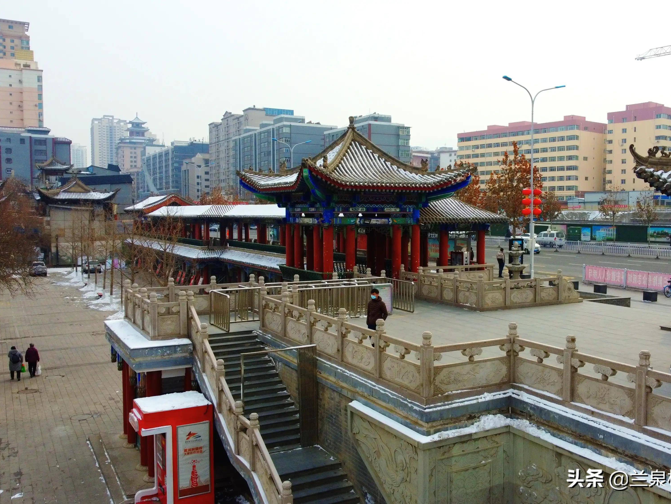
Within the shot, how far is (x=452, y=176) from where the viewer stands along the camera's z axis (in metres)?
19.8

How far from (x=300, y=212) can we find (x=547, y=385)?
1376cm

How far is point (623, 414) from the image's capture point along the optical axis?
7.50 metres

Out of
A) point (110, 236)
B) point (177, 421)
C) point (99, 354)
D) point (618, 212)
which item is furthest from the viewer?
point (618, 212)

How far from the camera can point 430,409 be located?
328 inches

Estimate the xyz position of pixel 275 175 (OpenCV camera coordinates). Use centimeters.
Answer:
(-248, -315, 2477)

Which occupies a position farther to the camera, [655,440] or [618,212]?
[618,212]

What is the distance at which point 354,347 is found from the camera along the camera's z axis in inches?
395

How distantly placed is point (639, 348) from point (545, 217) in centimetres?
4915

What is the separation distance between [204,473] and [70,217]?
58905mm

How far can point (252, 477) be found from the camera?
9.53 meters

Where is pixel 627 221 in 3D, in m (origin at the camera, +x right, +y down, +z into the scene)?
(28.67, -2.98, 58.48)

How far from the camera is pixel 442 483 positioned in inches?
331

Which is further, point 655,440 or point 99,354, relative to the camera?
point 99,354

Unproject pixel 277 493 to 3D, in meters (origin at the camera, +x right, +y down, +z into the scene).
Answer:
(-0.86, 3.55, 8.80)

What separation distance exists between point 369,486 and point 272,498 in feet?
5.34

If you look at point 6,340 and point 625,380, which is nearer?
point 625,380

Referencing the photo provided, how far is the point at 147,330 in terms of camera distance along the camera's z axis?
13.3 m

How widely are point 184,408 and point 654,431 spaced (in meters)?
7.67

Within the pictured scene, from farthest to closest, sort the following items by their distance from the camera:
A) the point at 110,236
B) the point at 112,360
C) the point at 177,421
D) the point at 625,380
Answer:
the point at 110,236
the point at 112,360
the point at 177,421
the point at 625,380

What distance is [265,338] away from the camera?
13028mm

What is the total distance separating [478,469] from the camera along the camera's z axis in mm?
8693

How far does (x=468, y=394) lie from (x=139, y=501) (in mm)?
7157
